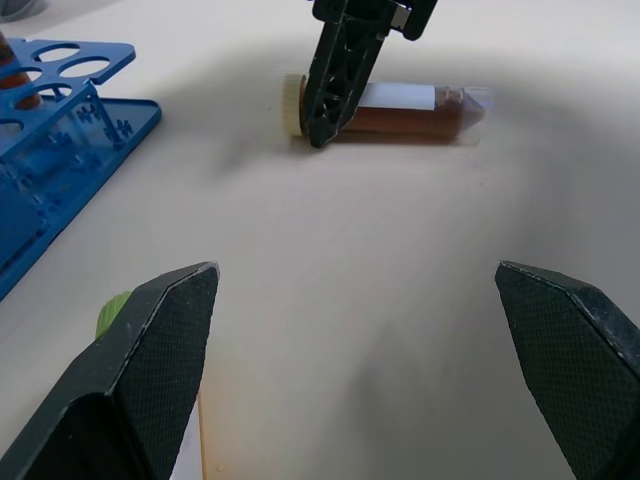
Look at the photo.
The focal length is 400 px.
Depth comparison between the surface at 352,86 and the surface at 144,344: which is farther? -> The surface at 352,86.
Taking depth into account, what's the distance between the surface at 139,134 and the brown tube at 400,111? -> 6.4in.
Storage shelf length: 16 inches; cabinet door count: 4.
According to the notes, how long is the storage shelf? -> 16 inches
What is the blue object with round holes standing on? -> It is standing on the white tabletop.
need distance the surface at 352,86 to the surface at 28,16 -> 18.6in.
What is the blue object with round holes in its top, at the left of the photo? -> A tube rack
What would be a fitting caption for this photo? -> A black robotic gripper reaches for a capped tube of brown liquid lying on a white table.
